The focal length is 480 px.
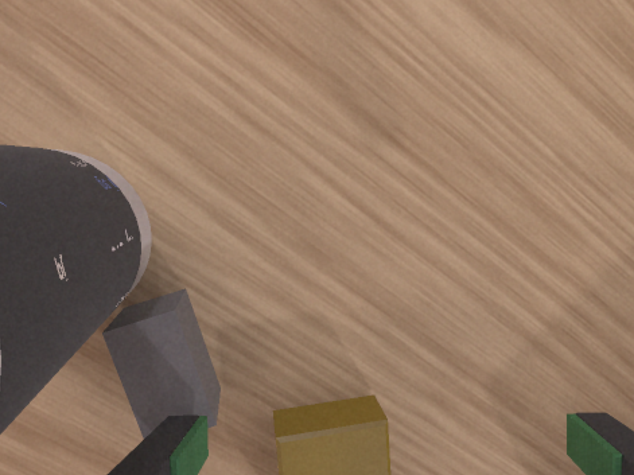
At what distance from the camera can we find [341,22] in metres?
0.148

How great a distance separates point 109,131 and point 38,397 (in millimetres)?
84

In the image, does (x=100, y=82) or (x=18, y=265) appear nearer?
(x=18, y=265)

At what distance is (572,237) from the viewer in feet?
0.558

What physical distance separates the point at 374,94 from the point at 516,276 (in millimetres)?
81

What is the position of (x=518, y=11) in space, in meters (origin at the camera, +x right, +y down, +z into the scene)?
(0.066, -0.074, 0.155)

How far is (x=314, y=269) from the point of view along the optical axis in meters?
0.158

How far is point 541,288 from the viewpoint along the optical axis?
0.562 ft

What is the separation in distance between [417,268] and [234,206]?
0.211ft

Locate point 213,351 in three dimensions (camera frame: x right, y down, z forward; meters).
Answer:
(-0.033, 0.037, 0.158)

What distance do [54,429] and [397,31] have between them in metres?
0.164

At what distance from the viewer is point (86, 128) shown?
14.3 cm

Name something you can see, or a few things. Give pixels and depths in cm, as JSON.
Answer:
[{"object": "block", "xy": [333, 440], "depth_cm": 14.7}]

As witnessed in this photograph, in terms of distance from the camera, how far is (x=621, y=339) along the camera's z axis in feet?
0.588

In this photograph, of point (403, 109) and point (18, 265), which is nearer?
point (18, 265)

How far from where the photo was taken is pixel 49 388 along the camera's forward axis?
152mm

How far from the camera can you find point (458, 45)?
15.4 centimetres
